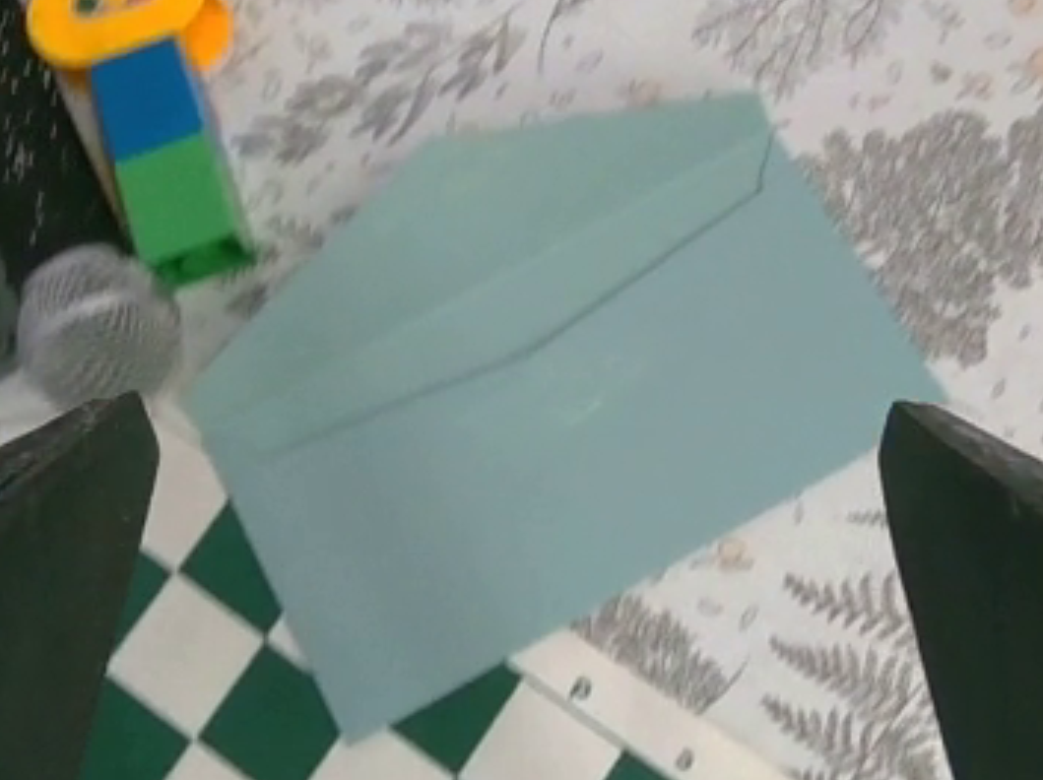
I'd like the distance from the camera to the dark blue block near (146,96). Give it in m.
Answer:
About 0.424 m.
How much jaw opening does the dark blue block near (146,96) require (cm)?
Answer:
roughly 3.4 cm
